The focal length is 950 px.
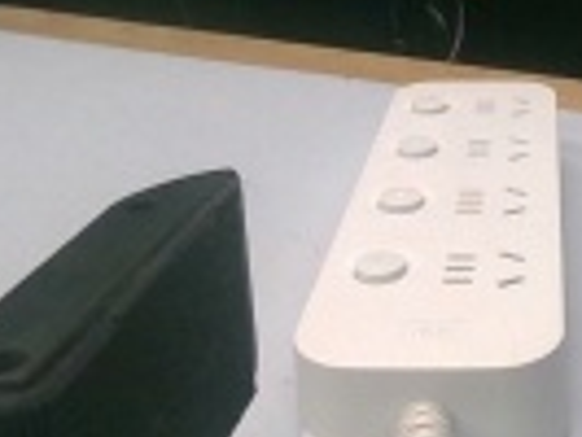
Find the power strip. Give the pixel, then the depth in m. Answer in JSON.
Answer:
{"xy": [439, 268], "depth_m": 0.267}

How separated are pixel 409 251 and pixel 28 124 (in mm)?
274

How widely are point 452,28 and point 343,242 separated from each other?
2091mm

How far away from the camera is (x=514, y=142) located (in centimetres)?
34.2

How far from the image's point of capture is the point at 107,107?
50.9 cm

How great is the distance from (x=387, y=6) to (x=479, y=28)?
0.536m

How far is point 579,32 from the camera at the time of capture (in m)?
2.230

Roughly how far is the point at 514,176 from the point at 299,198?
0.103m

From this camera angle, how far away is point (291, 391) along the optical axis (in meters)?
0.276

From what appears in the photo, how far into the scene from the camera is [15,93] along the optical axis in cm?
54.1

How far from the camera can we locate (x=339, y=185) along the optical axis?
0.397 metres

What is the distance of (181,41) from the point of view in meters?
0.680

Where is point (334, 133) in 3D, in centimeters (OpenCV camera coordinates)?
(2.2, -4.0, 44.8)

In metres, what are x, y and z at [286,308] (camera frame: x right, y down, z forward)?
(0.000, 0.028, 0.315)

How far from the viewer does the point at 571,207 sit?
14.08 inches
